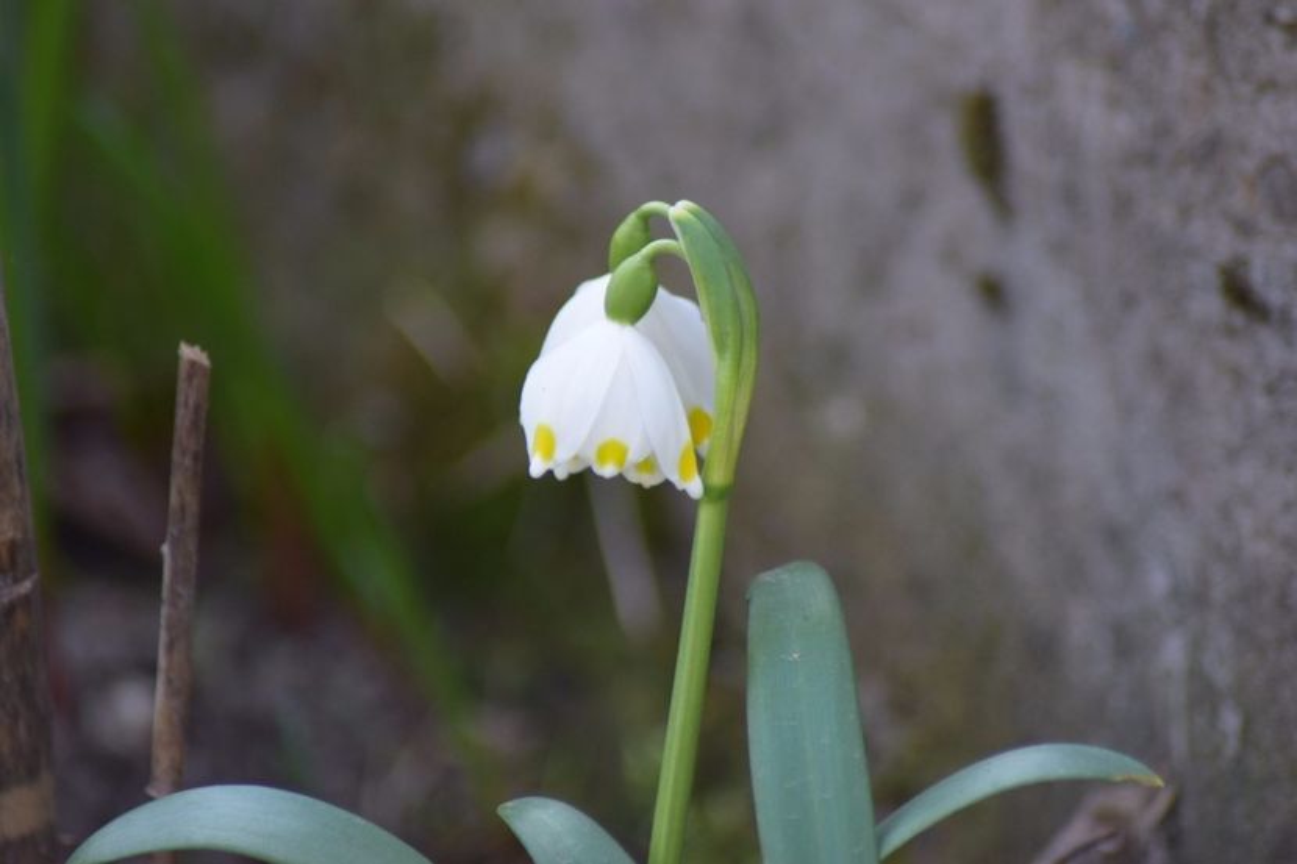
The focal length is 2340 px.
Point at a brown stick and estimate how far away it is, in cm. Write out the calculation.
Pixel: (178, 571)
Endpoints: (160, 796), (194, 349)
Span in pixels = sqrt((194 - 160)**2 + (796 - 349)**2) = 448 px
True span ~ 6.8 cm
Distance from the camera = focal length * true span / span in pixels = 2340 * 6.8 / 448 = 35.5 cm
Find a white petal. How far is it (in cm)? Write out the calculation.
Pixel: (685, 358)
Endpoints: (663, 289), (705, 452)
Span in pixels = sqrt((705 - 663)**2 + (452 - 289)**2) = 168 px
True span ~ 2.4 cm
Distance from the camera = focal length * true span / span in pixels = 2340 * 2.4 / 168 = 33.4 cm
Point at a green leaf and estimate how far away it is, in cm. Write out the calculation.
Pixel: (1004, 781)
Endpoints: (878, 825), (1129, 756)
Span in pixels = sqrt((1129 - 878)**2 + (825 - 756)**2) = 260 px
True span ~ 3.6 cm
Distance from the camera = focal length * true span / span in pixels = 2340 * 3.6 / 260 = 32.4 cm
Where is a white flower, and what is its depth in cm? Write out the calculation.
Pixel: (621, 392)
Endpoints: (525, 433), (710, 353)
Span in pixels = sqrt((710 - 525)**2 + (433 - 353)**2) = 202 px
True span ~ 2.7 cm
Distance from the camera = focal length * true span / span in pixels = 2340 * 2.7 / 202 = 31.3 cm
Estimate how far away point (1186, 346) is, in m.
0.385
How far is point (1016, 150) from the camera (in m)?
0.431
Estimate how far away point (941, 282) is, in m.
0.469
